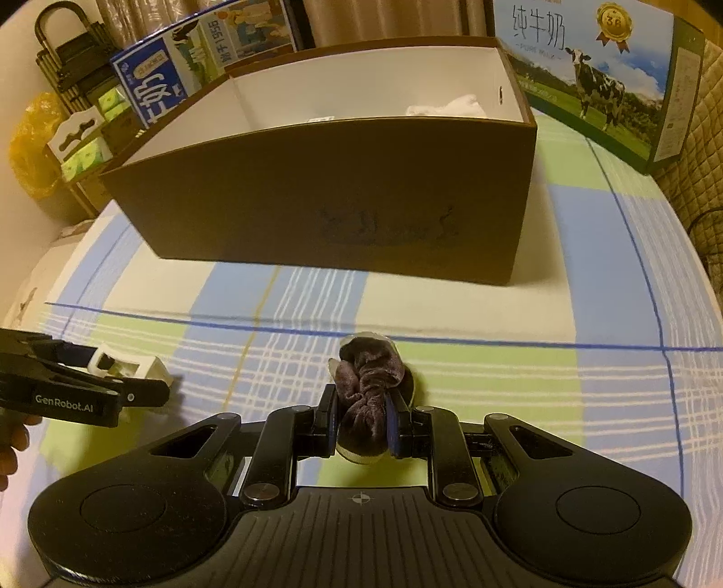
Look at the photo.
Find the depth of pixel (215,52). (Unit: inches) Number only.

14.0

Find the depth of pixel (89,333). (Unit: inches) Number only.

10.9

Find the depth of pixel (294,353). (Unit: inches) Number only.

8.7

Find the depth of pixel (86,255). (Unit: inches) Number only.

14.6

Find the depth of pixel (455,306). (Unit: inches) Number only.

8.5

